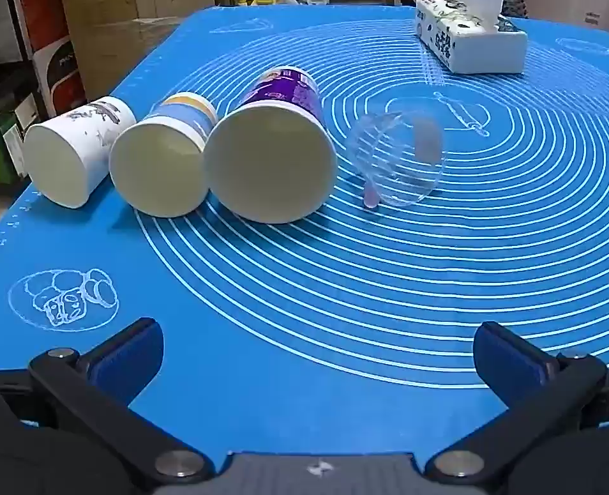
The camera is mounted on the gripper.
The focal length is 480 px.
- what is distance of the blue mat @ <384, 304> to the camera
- I'd estimate 259 millimetres.
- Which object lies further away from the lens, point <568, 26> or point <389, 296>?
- Point <568, 26> lies farther out.
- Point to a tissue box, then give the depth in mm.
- <470, 39>, 438 millimetres
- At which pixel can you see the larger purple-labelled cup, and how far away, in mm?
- <272, 157>, 281 millimetres
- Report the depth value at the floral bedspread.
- I can't tell, because I don't see any floral bedspread.
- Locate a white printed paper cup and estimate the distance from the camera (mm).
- <75, 150>, 300 millimetres
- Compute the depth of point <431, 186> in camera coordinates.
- Looks like 331 millimetres.
